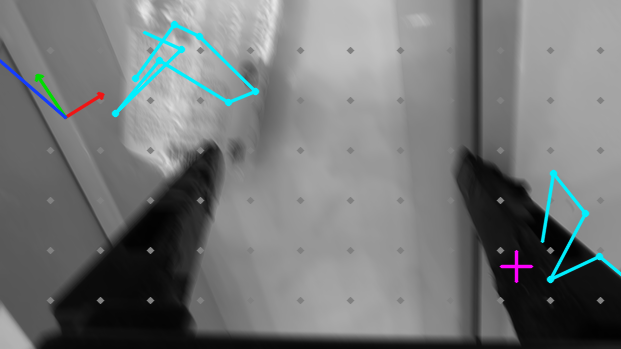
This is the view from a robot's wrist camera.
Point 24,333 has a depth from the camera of 11 centimetres.
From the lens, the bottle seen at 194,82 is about 14 centimetres away.
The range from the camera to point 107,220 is 16 centimetres.
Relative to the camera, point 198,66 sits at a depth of 13 centimetres.
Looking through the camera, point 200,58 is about 13 centimetres away.
